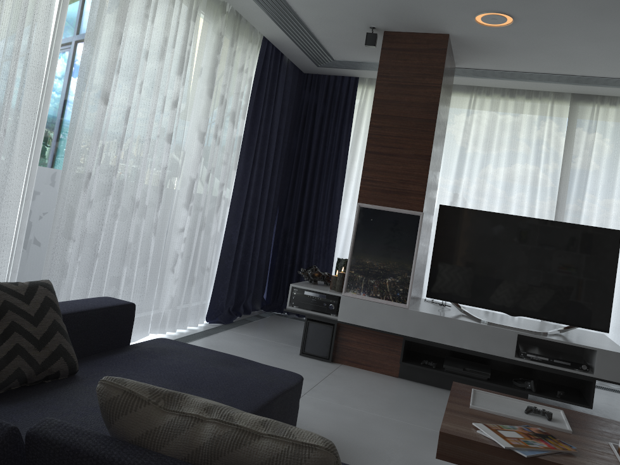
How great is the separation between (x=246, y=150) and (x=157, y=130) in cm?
139

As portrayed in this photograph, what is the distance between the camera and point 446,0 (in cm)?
349

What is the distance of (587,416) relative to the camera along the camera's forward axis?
2.66 m

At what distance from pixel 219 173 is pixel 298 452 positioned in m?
3.82

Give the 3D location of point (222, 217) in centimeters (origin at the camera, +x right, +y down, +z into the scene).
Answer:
(-76, -13, 484)

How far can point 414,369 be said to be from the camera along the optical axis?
4.10 m

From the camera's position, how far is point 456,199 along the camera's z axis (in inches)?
215

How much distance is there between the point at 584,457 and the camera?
212 cm

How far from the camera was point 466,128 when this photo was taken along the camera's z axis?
5.42 meters

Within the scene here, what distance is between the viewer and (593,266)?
389cm

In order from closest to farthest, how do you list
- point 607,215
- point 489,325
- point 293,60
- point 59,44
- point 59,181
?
point 59,44, point 59,181, point 489,325, point 607,215, point 293,60

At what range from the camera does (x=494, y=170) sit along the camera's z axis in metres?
5.37

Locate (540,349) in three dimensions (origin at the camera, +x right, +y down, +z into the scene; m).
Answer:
(1.62, 0.81, 4.02)

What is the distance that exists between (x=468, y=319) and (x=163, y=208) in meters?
2.29

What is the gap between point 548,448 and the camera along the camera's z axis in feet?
6.90

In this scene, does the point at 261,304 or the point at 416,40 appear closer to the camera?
the point at 416,40

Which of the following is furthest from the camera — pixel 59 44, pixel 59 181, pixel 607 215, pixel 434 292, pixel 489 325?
pixel 607 215

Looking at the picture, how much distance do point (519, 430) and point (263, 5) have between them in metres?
3.26

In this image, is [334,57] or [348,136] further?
[348,136]

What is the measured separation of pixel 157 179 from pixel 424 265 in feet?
7.56

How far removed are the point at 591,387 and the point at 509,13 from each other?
249 cm

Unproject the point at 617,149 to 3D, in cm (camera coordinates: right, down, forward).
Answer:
(277, -75, 500)
